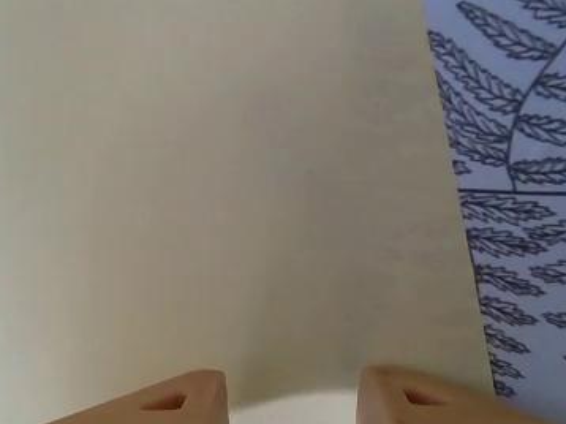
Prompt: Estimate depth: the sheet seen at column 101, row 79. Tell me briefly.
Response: Estimated at 95 mm.

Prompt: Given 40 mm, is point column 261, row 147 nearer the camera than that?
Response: no

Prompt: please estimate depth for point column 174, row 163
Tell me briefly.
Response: Roughly 94 mm.

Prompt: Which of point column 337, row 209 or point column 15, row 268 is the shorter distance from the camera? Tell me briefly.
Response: Point column 337, row 209.

